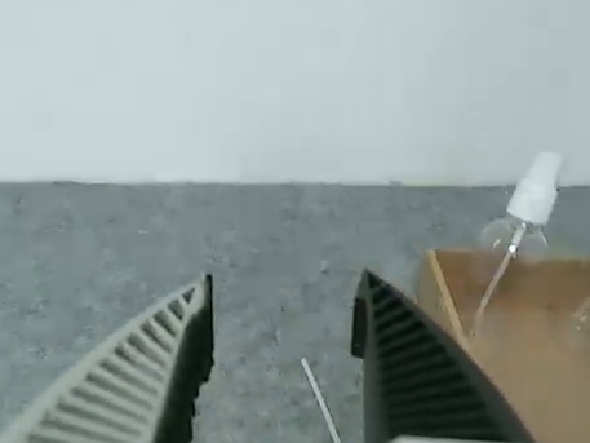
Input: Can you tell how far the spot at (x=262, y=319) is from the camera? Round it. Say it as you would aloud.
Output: forty-one centimetres
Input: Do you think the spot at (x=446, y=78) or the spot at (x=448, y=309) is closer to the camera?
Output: the spot at (x=448, y=309)
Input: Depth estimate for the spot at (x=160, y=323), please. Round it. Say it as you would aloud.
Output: eleven centimetres
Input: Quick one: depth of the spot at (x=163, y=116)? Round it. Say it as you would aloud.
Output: forty-nine centimetres
